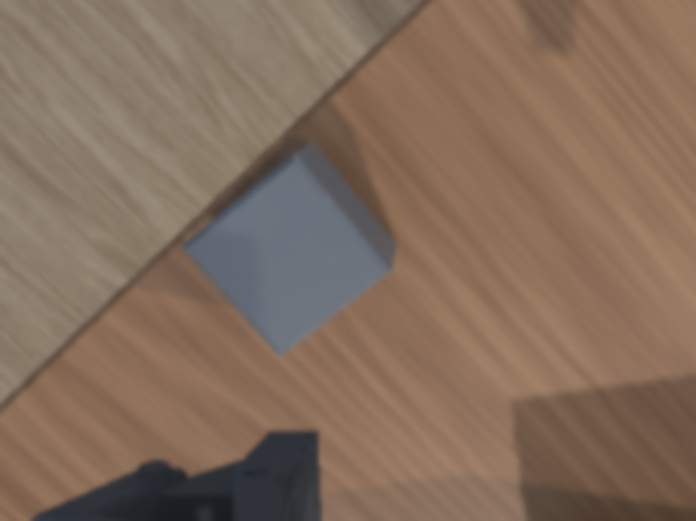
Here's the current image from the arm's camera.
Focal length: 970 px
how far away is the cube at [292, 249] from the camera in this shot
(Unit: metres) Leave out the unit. 0.224
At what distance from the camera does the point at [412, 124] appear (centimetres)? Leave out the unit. 24.9
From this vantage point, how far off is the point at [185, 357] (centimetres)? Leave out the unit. 26.8
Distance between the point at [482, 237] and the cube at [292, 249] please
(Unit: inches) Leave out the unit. 2.2
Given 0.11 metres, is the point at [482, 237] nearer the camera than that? No
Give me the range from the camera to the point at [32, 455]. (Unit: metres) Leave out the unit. 0.278
